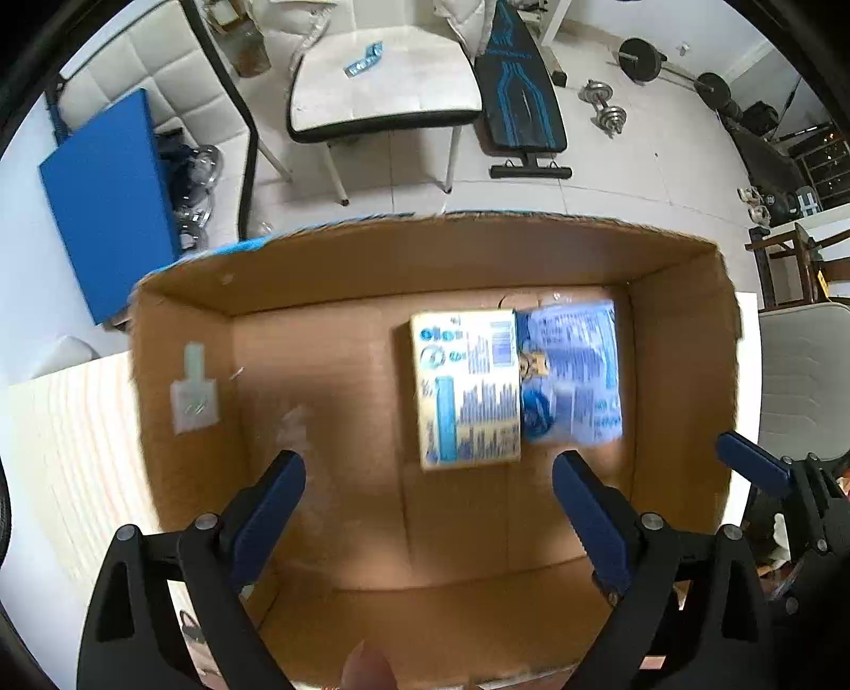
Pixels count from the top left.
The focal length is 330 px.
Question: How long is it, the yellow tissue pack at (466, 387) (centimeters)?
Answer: 9.0cm

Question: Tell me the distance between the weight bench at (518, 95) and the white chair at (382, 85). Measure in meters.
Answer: 0.592m

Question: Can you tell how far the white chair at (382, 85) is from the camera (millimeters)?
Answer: 521mm

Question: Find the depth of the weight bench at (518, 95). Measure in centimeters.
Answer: 81.8cm

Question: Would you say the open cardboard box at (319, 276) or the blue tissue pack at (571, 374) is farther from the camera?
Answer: The blue tissue pack

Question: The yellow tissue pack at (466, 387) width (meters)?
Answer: 0.061m

